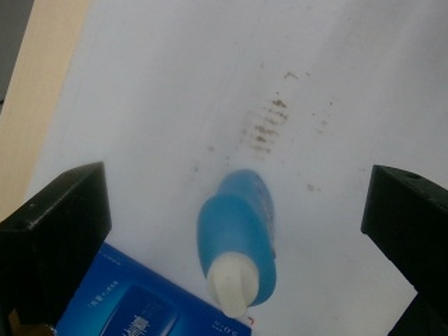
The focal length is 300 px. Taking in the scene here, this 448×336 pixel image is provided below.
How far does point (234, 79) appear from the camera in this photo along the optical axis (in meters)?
0.36

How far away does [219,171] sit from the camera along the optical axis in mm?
373

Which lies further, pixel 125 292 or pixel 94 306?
pixel 125 292

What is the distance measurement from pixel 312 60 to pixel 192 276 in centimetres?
30.1

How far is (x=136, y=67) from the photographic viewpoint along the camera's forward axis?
1.220 ft

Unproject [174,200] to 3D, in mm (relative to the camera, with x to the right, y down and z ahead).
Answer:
(-64, 42, 386)

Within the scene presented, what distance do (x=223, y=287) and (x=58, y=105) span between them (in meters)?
0.34

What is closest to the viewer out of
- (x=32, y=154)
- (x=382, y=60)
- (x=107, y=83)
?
(x=382, y=60)

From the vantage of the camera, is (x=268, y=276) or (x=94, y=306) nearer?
(x=268, y=276)

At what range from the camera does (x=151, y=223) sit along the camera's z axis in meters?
0.40

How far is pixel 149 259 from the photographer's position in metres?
0.40

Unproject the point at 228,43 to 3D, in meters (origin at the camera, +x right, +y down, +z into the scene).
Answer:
(0.005, -0.144, 0.353)

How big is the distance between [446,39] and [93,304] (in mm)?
451

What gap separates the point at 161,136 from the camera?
0.38 meters

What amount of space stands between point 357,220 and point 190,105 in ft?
0.78

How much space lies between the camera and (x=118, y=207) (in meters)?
0.40

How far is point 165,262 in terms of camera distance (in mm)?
399
